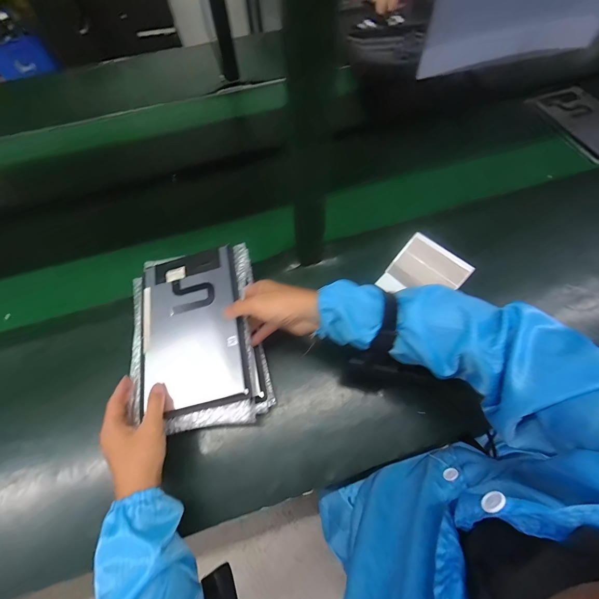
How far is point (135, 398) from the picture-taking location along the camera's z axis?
1.389 feet

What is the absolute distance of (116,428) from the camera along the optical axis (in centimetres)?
37.1

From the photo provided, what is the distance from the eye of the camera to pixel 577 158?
0.817 m

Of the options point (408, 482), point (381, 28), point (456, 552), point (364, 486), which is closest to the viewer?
point (456, 552)

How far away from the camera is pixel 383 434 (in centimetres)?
42.2

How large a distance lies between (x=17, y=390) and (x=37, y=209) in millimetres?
329

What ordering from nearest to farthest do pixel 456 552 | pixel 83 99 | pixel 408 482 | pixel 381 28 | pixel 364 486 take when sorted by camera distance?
1. pixel 456 552
2. pixel 408 482
3. pixel 364 486
4. pixel 381 28
5. pixel 83 99

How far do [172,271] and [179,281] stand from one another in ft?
0.082

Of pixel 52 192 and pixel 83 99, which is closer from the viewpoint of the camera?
pixel 52 192

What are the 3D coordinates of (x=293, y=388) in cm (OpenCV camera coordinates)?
(-1.1, 14.5, 47.8)

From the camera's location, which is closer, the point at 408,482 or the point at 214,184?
the point at 408,482

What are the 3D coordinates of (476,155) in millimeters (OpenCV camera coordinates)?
(597, -485, 979)

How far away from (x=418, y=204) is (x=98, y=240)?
610 millimetres

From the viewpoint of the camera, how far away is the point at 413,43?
3.411ft

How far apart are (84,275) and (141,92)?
4.134ft

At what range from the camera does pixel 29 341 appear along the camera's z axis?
0.480 meters

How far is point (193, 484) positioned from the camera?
399 mm

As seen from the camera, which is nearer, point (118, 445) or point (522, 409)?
point (522, 409)

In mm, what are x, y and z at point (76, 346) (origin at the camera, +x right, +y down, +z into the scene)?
(-409, 86, 533)

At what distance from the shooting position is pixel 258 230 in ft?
2.199

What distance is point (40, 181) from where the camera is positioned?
0.539m

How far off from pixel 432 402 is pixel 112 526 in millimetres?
427

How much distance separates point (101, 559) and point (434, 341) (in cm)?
42.8
